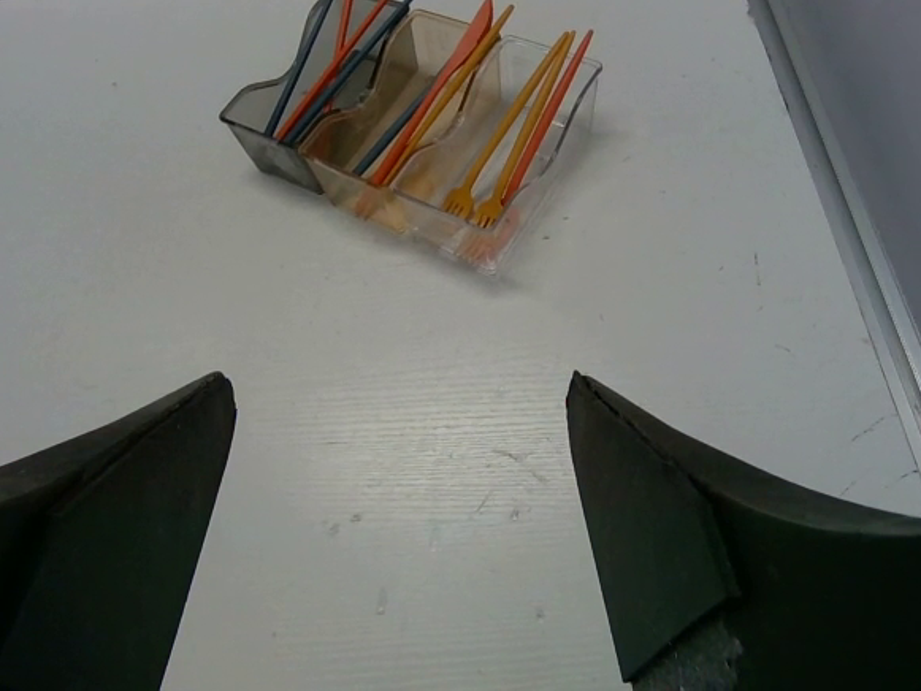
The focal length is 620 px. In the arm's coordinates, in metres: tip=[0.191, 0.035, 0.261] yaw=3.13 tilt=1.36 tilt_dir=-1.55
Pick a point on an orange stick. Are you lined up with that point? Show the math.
Orange stick: at (349, 48)
Spot straight below the gripper: (490, 536)
Error right in the image: about -0.090 m
Error up in the image: about 0.366 m
Image right, in the arm's axes = (cos(yaw), sin(yaw)) = (cos(3.13), sin(3.13)) = (-1.000, 0.012)
Image up, in the arm's axes = (-sin(yaw), cos(yaw)) = (-0.012, -1.000)
Move = error right * image right + error up * image up = -0.090 * (-1.000, 0.012) + 0.366 * (-0.012, -1.000) = (0.086, -0.367) m
New position = tip + move = (0.191, 0.035) + (0.086, -0.367) = (0.277, -0.332) m
Length of the move = sqrt(0.086^2 + (-0.367)^2) = 0.377 m
Lined up (within 0.02 m)? 0.377 >= 0.02, so no
